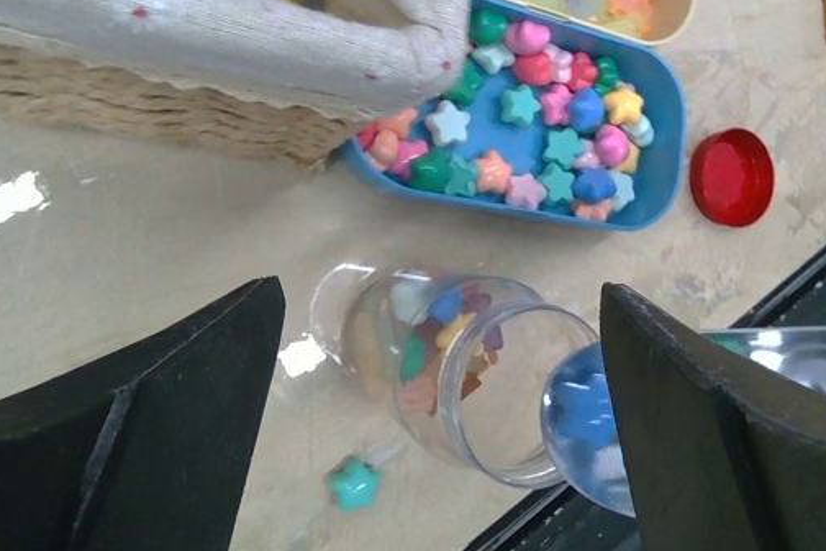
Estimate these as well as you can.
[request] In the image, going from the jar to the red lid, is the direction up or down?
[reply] Up
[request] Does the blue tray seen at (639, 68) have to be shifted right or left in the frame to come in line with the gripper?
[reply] Left
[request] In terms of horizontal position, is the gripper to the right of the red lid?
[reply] Nope
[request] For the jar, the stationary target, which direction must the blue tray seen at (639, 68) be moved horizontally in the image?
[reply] Left
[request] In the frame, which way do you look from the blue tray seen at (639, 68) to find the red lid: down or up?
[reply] Down
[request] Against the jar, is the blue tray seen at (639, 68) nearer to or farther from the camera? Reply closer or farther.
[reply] Farther
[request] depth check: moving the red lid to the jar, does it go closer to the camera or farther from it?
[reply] Closer
